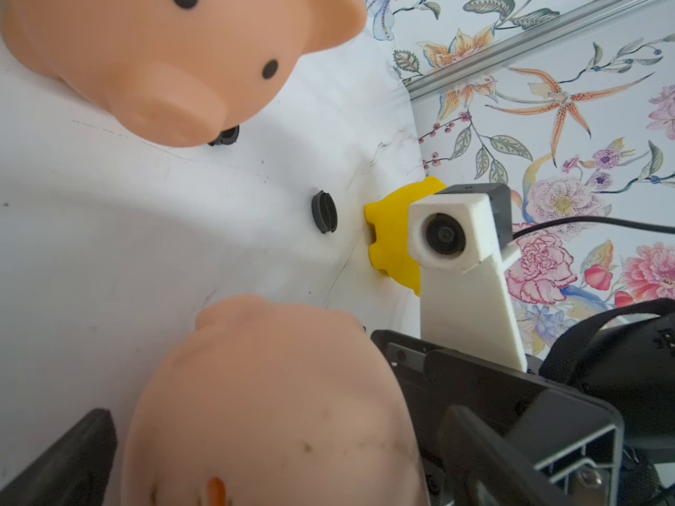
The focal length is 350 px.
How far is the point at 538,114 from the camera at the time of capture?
785 millimetres

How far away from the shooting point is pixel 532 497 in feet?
0.247

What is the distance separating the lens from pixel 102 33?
83 mm

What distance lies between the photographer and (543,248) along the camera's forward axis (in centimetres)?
77.1

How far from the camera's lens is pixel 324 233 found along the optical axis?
30.8 cm

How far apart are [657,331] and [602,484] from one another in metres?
0.111

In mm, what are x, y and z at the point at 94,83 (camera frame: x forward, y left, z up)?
(95, 75, 49)

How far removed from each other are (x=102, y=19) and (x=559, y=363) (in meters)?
0.249

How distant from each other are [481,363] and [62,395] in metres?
0.164

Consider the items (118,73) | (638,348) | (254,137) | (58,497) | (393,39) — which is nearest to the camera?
(58,497)

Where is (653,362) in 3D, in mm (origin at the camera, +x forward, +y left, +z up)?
(191, -142, -46)

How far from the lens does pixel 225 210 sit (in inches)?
7.79

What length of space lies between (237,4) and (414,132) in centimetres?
73.5

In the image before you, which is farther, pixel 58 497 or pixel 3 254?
pixel 3 254

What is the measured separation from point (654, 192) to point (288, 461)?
0.852 metres

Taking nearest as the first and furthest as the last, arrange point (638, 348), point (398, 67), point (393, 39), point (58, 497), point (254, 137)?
point (58, 497) → point (638, 348) → point (254, 137) → point (393, 39) → point (398, 67)

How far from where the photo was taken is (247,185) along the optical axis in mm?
222

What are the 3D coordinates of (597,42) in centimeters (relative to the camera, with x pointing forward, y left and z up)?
(74.8, -49.3, 38.4)

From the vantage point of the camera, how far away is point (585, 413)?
13.5 cm

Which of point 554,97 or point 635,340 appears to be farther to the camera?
point 554,97

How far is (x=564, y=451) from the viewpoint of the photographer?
122mm

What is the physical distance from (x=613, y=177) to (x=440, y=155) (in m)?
0.305

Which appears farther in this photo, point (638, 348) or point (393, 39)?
point (393, 39)
